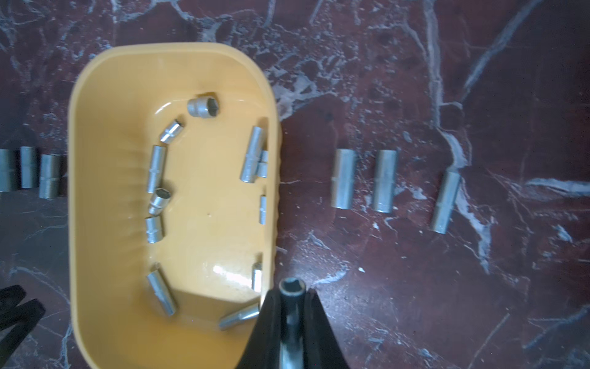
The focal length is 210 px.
What is the distance between the camera and the spot at <315, 237>? 19.7 cm.
Please estimate how far the spot at <452, 236> lies from the spot at <407, 46>. Straight line: 15.4 cm.
Give me the range from the camera to the spot at <210, 155>. Maybe 20.6 cm.
Depth ordering question: the spot at <328, 327> in front of the spot at <240, 88> relative to the camera? yes
For this image, determine the depth of the spot at <407, 46>. Roughly 17.3 cm.
What's the distance to the spot at <372, 186> from the camera position? Close to 18.5 cm.
Work out how far the spot at <315, 237> is from the spot at <210, 155>. Looks like 12.7 cm.
